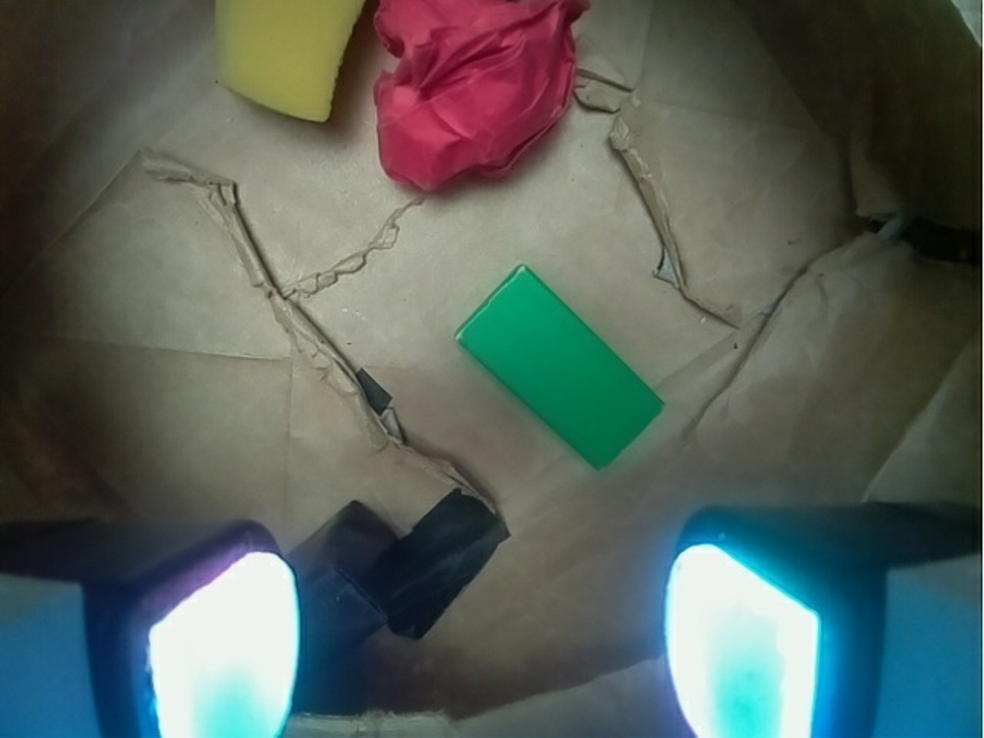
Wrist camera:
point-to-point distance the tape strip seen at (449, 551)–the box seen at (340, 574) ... 4.7 cm
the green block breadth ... 2.9 cm
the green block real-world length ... 6.1 cm
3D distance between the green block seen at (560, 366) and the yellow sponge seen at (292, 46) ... 10.7 cm
